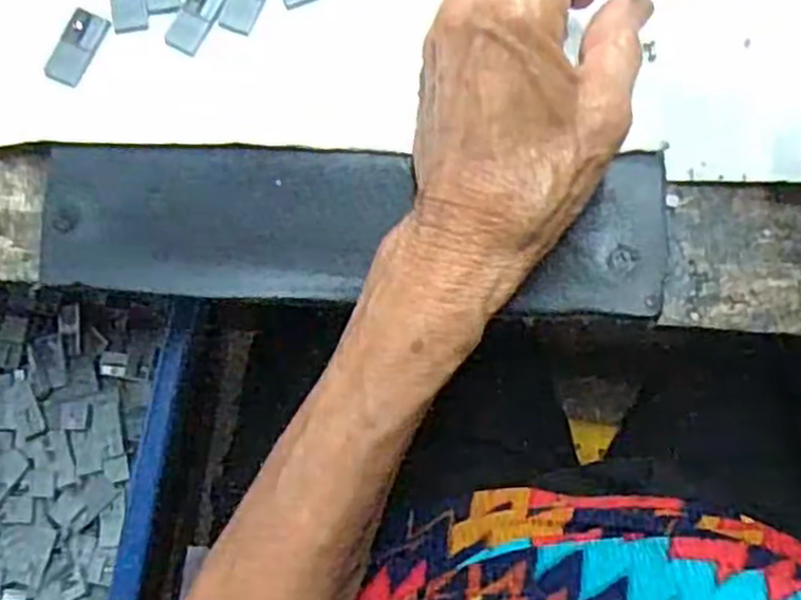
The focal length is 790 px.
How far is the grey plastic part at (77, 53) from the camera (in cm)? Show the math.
Edge pixels: (94, 14), (57, 82)
Physical size ≈ 2.8 cm
Size in pixels = √((94 − 57)² + (82 − 14)²) = 77 px
Depth = focal length × physical size ÷ size in pixels = 790 × 2.8 ÷ 77 = 28.7 cm
